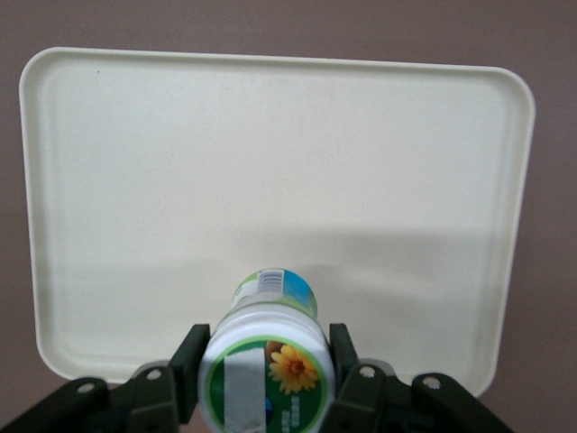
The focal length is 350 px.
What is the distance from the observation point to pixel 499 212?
0.273m

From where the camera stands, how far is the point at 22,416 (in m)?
0.088

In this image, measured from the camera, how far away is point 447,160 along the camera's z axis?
268mm

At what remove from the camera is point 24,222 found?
282mm

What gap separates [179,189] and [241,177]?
1.97 inches

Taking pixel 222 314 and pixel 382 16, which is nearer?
pixel 382 16

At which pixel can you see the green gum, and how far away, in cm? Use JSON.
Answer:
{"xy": [267, 356], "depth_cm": 12.9}

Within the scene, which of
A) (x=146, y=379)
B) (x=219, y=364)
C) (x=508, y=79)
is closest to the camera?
(x=146, y=379)

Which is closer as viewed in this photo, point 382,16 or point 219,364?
point 219,364

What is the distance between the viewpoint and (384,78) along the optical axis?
0.850 feet

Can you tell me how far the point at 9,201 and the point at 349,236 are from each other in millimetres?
277

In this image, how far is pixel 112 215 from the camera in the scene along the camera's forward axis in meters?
0.280

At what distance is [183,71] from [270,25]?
0.241 feet

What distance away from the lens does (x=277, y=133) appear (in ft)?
0.877

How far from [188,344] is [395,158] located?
206 millimetres

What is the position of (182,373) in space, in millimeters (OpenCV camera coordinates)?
(-36, 51, 112)

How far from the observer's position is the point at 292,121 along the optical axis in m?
0.266

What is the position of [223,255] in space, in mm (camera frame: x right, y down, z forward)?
(-57, 31, 283)
